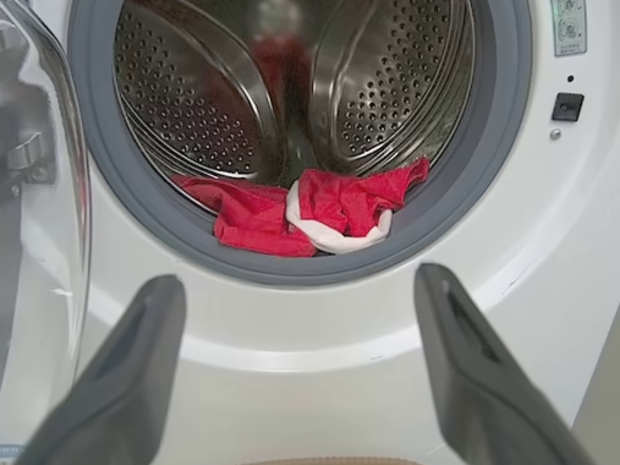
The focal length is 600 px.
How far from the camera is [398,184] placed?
0.51 m

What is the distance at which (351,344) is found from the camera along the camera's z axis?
529mm

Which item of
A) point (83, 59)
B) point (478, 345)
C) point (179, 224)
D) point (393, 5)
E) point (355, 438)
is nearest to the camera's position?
point (478, 345)

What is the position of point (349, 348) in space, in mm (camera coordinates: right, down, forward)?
(34, 99, 528)

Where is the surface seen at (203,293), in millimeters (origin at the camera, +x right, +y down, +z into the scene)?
(-85, 48, 488)

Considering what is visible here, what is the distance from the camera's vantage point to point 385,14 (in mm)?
716

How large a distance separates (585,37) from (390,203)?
0.653 feet

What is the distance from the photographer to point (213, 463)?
55.9 cm

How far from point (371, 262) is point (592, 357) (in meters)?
0.23

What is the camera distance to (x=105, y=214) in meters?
0.44

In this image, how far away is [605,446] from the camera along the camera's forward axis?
0.76 meters

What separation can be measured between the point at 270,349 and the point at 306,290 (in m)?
0.06

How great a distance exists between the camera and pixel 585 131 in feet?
1.49

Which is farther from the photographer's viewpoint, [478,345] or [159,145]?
[159,145]

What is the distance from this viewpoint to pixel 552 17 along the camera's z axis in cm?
41.1

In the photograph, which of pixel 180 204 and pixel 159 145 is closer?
pixel 180 204

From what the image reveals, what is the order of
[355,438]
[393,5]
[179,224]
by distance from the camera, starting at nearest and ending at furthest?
[179,224]
[355,438]
[393,5]

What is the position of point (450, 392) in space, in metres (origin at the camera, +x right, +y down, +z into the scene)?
(0.019, 0.021, 0.083)

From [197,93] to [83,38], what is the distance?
0.38 metres

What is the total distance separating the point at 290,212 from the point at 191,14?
0.34m

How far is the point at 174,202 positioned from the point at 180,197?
38 mm

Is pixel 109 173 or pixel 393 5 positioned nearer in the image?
pixel 109 173

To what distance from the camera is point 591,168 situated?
46.1 cm
